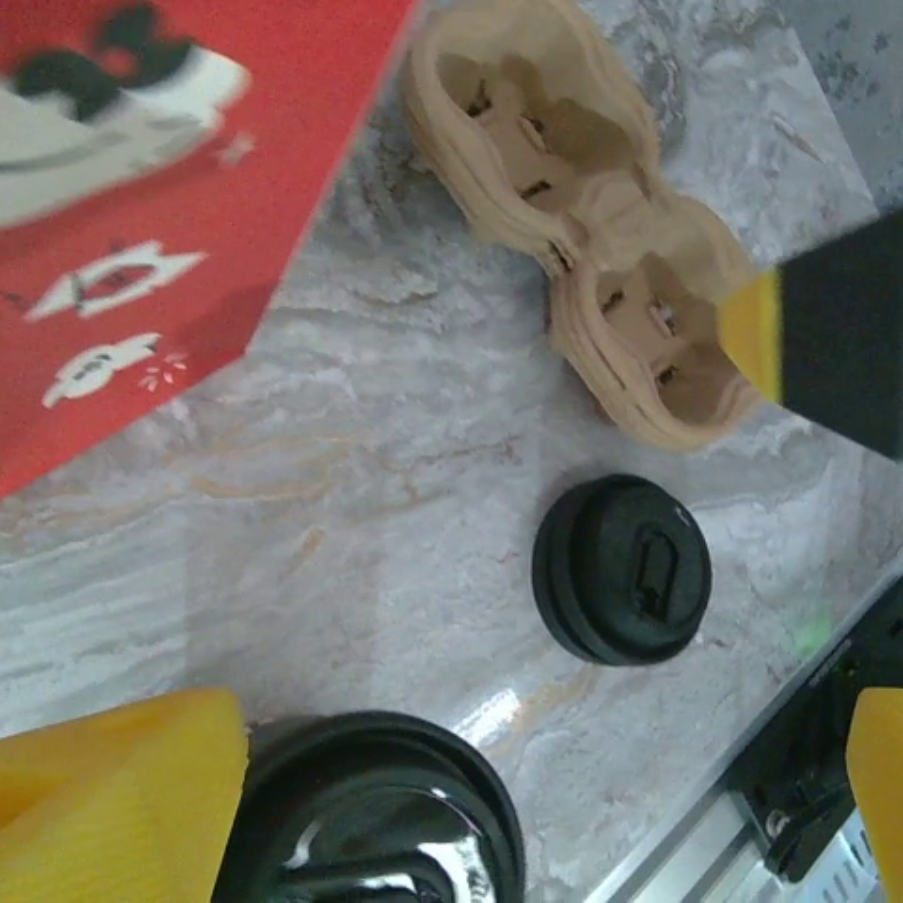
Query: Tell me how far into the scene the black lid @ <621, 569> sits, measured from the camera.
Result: 0.322m
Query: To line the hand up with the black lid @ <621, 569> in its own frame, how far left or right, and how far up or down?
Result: right by 0.034m, then down by 0.113m
